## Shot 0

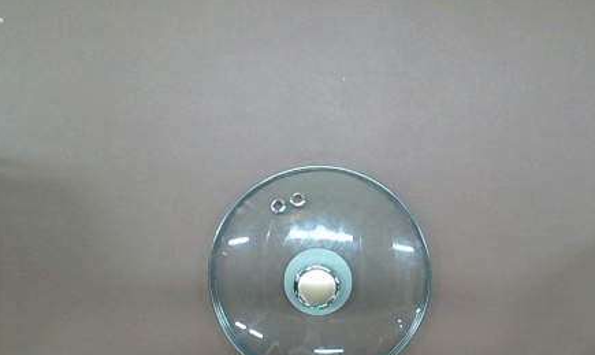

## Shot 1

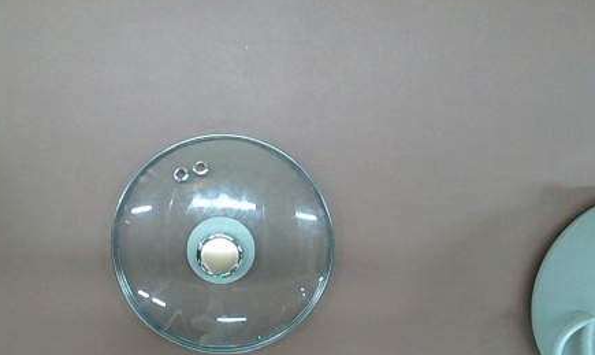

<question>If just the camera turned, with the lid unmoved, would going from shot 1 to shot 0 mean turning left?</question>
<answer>yes</answer>
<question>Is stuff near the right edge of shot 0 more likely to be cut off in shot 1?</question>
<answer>no</answer>
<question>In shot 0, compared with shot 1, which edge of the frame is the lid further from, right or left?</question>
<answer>left</answer>
